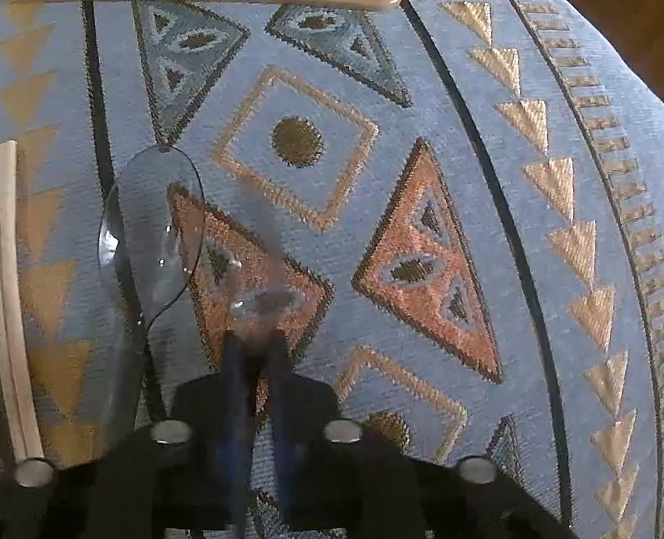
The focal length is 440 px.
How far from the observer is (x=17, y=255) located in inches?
4.79

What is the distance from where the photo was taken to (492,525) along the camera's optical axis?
58 mm

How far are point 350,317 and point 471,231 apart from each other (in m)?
0.052

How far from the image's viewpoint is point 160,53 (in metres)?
0.141

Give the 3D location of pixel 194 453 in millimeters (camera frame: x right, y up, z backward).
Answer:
(-24, -35, -74)

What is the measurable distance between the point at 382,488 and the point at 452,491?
0.013 meters

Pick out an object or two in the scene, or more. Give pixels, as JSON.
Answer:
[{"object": "clear spoon", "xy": [256, 310]}]

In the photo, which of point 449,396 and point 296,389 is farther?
point 449,396

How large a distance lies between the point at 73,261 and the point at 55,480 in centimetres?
8.6

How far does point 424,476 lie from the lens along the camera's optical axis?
7.2 cm

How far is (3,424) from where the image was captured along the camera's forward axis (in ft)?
0.366

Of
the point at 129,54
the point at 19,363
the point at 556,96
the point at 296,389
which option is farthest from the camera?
the point at 556,96

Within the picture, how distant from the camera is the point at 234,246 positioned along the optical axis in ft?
0.439

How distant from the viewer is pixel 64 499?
0.058 metres

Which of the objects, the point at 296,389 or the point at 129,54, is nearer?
the point at 296,389

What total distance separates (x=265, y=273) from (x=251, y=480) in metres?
0.066

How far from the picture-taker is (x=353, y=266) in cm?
13.8

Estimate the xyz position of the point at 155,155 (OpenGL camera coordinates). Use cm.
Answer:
(-5.8, 3.8, -13.5)
